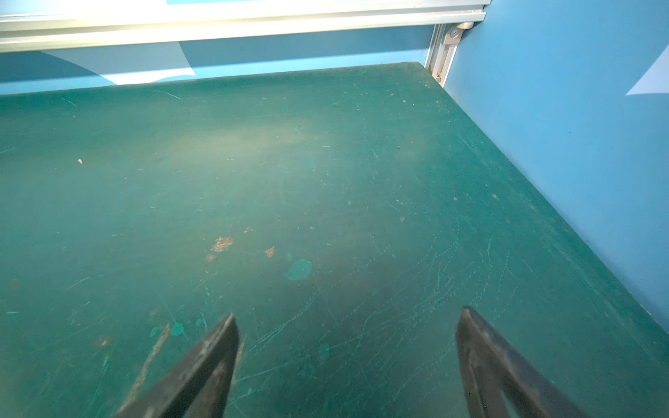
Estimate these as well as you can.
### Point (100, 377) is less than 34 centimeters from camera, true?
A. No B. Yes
B

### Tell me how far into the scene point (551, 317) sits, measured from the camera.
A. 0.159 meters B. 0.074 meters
A

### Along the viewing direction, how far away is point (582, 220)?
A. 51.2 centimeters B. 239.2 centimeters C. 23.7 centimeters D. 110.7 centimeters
C

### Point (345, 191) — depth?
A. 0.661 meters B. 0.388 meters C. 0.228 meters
C

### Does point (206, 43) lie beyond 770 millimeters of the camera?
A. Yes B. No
B

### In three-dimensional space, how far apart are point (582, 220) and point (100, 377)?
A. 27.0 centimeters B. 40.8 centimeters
B

